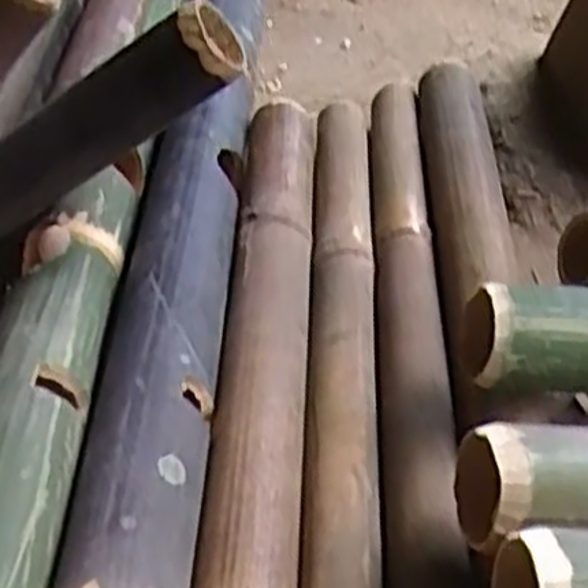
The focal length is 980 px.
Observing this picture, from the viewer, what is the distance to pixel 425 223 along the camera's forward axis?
0.729 m

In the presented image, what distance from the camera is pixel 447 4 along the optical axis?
105.0 cm

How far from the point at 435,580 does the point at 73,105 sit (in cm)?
36.6

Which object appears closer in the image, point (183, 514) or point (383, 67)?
point (183, 514)

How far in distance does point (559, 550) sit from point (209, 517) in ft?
0.660

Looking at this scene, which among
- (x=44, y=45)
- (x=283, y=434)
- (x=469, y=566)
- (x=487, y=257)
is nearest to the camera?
(x=469, y=566)

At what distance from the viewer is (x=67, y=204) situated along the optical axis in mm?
690

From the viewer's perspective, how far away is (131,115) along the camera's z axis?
24.71 inches

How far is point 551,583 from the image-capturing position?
43.0 centimetres

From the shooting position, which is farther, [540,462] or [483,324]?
[483,324]

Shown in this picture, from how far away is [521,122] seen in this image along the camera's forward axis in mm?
842

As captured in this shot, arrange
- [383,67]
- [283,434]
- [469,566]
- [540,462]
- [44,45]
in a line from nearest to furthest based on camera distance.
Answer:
[540,462] < [469,566] < [283,434] < [44,45] < [383,67]

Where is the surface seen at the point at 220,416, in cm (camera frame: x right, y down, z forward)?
(-4.4, 7.4, 60.3)

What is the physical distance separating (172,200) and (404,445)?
0.242m

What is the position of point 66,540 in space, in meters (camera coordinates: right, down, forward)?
(-0.116, 0.127, 0.519)

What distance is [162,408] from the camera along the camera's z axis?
0.574 m

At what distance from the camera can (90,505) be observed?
0.530 metres

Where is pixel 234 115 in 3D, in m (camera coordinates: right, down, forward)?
(-0.047, -0.142, 0.788)

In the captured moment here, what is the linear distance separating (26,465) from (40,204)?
210 millimetres

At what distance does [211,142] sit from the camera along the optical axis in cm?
75.1

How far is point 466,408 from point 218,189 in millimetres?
261

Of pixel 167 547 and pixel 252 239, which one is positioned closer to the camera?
pixel 167 547

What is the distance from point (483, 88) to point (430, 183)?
16.3 centimetres
